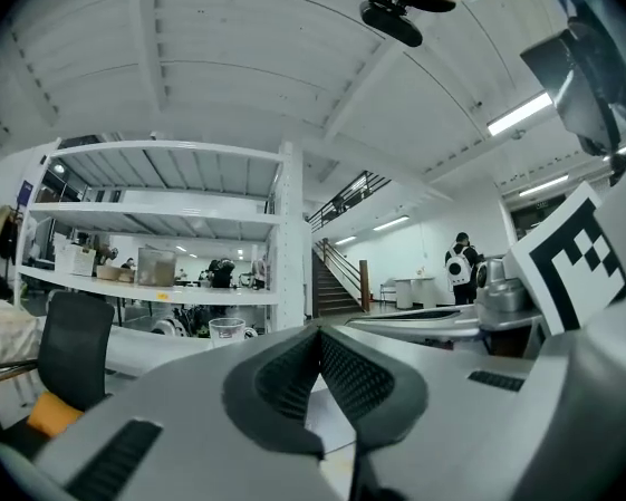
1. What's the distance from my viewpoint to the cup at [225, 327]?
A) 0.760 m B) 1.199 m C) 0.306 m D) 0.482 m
C
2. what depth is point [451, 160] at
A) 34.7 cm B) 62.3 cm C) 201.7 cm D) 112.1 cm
C
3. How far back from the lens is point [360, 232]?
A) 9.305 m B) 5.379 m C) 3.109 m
B
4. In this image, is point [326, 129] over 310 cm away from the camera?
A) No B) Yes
A
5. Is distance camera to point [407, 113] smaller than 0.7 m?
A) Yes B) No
B
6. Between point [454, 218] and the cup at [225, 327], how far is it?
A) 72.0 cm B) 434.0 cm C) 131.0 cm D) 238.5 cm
B
